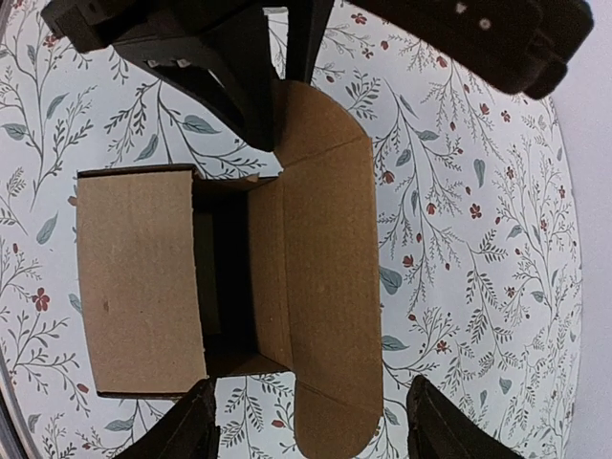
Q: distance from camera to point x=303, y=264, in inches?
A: Somewhere near 5.7 inches.
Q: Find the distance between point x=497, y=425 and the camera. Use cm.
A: Estimated at 31.1 centimeters.
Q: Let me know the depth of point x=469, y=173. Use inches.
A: Maybe 12.3 inches.
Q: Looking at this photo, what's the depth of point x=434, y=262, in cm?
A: Roughly 29.2 centimeters from the viewpoint.
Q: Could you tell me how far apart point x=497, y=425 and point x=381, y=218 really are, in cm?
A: Close to 31.3 centimeters.
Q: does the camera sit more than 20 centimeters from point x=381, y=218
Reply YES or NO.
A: YES
